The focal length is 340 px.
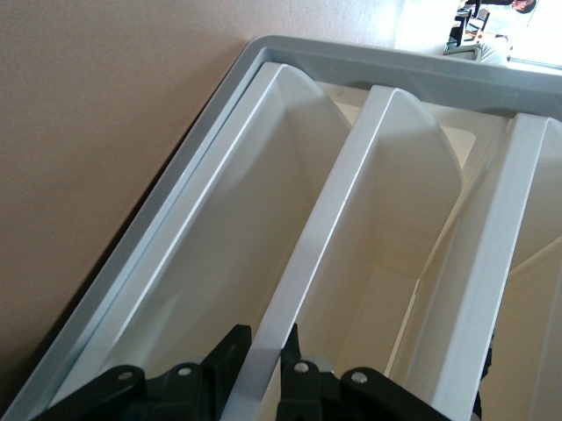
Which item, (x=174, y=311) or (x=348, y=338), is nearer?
(x=174, y=311)

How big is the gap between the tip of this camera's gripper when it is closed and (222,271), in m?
0.06

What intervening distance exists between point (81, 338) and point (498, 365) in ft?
0.88

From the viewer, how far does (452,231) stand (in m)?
0.17

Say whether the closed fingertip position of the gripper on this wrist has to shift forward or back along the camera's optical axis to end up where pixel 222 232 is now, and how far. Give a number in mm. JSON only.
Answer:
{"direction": "forward", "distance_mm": 39}

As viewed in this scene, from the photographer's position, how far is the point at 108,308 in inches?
5.63

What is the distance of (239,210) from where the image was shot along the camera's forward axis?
21.1 centimetres

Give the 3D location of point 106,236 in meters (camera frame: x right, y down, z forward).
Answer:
(-0.081, 0.010, 0.154)

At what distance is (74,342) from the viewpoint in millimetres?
135

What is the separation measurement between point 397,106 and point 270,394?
14.6 centimetres

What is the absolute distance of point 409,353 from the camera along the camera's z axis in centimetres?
15.5

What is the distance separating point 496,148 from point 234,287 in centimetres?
17.0

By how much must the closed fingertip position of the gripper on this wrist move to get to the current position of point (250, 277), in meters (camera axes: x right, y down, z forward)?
(-0.013, -0.017, 0.077)

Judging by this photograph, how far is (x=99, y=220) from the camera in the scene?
0.15 metres

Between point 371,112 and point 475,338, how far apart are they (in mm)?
110

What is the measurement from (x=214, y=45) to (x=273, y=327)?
14.0 centimetres

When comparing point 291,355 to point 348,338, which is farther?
point 348,338

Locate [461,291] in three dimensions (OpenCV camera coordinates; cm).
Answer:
(6.9, 3.0, 13.0)

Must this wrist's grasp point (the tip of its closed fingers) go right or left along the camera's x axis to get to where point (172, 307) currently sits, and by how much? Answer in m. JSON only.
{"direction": "left", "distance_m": 0.048}

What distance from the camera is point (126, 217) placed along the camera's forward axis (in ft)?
0.53

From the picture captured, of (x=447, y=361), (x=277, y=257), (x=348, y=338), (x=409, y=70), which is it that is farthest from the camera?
(x=348, y=338)

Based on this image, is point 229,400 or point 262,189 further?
point 262,189

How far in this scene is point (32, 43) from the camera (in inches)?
4.10

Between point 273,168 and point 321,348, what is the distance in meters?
0.15

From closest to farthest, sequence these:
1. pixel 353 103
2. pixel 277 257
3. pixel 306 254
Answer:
pixel 306 254 → pixel 353 103 → pixel 277 257

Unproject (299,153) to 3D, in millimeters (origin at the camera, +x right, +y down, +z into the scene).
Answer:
(12, -45, 252)

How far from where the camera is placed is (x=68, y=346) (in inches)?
5.31
